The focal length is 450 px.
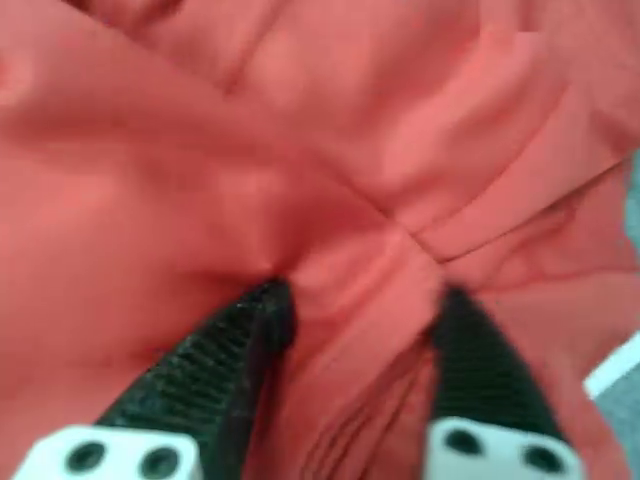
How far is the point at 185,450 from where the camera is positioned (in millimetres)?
75

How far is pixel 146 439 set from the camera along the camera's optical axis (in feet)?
0.25

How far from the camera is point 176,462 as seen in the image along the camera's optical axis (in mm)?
75

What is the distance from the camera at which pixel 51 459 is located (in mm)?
73

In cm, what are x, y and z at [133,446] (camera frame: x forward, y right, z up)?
(7.5, -3.0, -3.5)

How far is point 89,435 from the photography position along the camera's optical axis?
7.7 cm

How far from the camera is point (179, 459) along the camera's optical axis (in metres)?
0.07

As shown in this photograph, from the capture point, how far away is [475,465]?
7.3 centimetres

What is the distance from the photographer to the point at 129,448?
0.245 feet

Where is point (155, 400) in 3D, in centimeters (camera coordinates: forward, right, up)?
(8.8, -3.1, -3.2)

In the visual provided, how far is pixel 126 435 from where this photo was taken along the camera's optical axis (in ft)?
0.25

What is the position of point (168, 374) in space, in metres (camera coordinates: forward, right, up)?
(0.094, -0.030, -0.029)
